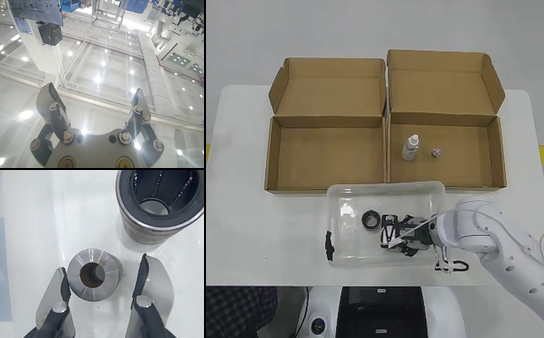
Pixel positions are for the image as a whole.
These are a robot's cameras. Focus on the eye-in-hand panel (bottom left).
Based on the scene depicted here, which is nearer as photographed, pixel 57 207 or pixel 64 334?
pixel 64 334

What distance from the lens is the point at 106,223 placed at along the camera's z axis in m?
0.156

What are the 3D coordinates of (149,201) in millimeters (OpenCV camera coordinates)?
(43, -48, 143)

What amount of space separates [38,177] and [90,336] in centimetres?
17.7

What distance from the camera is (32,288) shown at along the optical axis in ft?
0.543

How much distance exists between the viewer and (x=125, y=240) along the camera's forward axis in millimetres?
151

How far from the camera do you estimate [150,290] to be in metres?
0.096

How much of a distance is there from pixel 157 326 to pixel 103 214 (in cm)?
11.6

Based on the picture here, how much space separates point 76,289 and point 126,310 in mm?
68

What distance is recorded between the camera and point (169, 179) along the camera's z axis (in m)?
0.101

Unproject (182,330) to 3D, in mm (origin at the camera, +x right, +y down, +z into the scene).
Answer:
(77, 74, 136)

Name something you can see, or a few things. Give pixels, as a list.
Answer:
- round bore (94, 278)

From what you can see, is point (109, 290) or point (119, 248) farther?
point (119, 248)

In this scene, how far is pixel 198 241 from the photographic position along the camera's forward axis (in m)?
0.136

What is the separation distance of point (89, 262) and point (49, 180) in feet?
0.373

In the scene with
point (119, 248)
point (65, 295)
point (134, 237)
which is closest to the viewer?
point (65, 295)

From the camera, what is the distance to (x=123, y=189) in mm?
85

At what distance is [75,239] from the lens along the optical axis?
0.161 meters
